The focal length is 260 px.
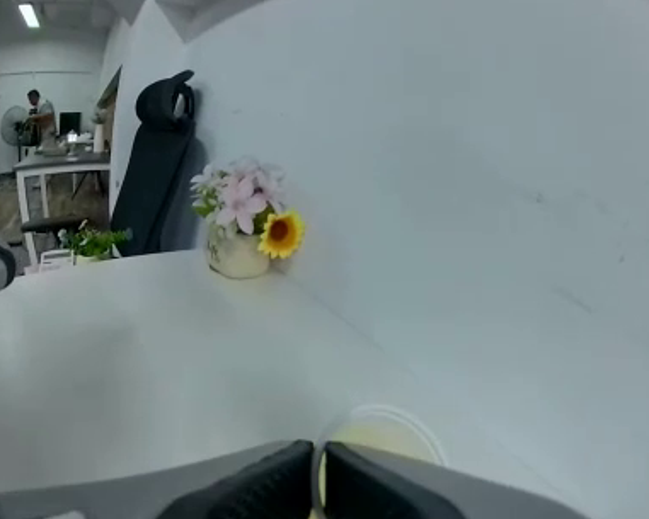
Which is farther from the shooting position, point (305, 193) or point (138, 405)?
point (305, 193)

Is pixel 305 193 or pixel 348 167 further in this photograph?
pixel 305 193

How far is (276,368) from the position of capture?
277 mm

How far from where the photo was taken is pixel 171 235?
3.030 feet

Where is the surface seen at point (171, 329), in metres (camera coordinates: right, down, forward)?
(-0.194, 0.081, 0.285)

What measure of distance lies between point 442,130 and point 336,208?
0.186 meters

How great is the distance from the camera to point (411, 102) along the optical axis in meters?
0.311

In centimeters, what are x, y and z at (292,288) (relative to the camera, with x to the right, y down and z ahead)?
(-5.9, 5.2, 46.1)

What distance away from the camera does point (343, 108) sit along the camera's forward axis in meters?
0.382

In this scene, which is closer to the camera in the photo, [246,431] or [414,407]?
[246,431]

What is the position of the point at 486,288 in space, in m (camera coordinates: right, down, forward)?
(0.185, 0.027, 0.266)

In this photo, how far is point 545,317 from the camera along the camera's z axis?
0.725ft

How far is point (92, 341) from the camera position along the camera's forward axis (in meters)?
0.226

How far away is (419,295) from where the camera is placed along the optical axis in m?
0.323

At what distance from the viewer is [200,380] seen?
230 millimetres

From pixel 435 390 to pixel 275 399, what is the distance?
0.221 meters

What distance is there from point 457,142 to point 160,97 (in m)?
0.709

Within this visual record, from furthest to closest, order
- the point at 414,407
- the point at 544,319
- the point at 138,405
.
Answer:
the point at 414,407 > the point at 544,319 > the point at 138,405

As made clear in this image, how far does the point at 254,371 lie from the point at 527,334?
1.021ft

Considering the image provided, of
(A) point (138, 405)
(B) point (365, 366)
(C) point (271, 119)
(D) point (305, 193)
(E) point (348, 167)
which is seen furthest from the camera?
(C) point (271, 119)

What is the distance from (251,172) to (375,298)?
279 mm

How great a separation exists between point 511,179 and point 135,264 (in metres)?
0.553

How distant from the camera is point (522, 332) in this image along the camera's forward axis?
238mm
